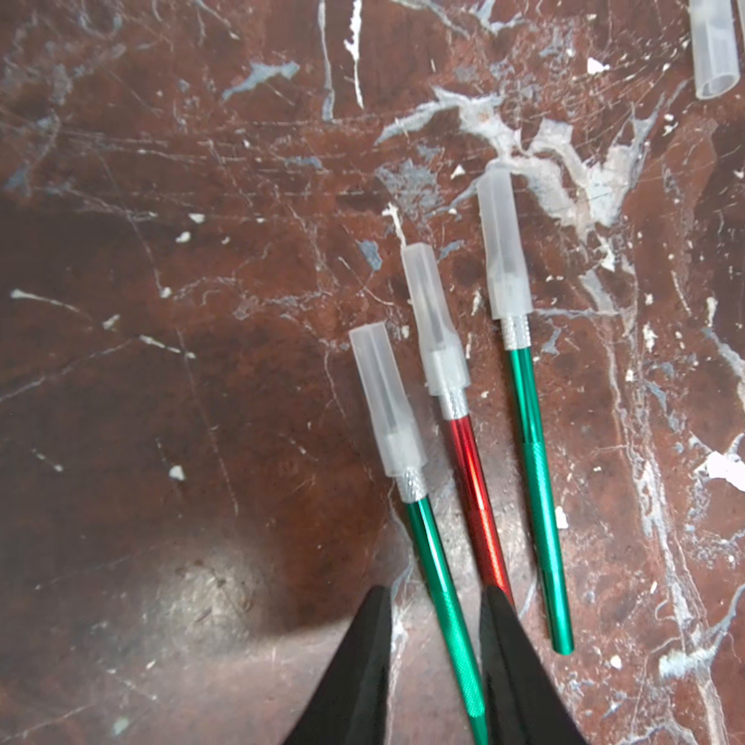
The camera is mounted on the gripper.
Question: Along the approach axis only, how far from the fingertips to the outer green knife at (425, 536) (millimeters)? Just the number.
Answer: 26

